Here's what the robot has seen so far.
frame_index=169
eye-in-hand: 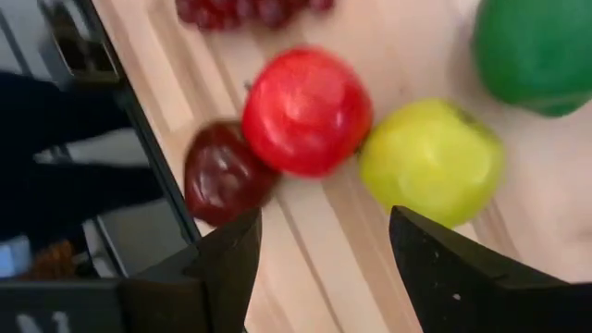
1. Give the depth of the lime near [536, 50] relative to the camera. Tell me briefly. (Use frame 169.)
The camera is 5.4 in from the lime near [536, 50].
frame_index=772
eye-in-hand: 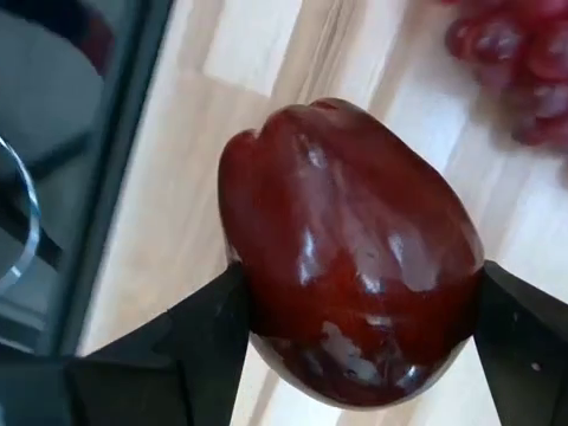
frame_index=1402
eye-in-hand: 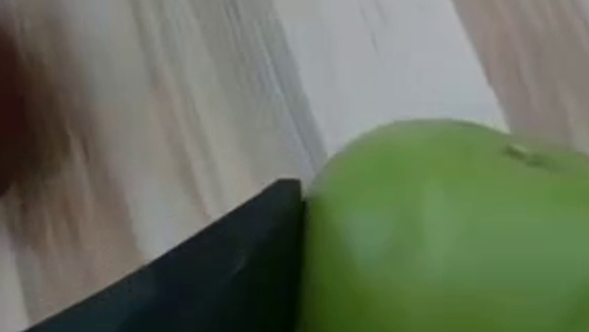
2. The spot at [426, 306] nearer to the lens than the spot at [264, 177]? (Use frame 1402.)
Yes.
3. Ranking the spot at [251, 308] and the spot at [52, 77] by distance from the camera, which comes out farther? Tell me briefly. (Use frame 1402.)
I think the spot at [52, 77].
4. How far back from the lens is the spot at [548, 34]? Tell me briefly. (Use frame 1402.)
5.2 in, roughly.
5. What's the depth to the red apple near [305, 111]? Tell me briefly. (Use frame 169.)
About 6.5 in from the camera.
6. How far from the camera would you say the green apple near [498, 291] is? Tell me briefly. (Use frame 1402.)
3.2 in from the camera.
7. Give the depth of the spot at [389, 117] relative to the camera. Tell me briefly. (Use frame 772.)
I'd say 7.4 in.
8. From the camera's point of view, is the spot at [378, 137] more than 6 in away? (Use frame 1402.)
No.
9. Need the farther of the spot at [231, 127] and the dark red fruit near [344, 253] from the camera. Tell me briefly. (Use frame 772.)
The spot at [231, 127], by depth.
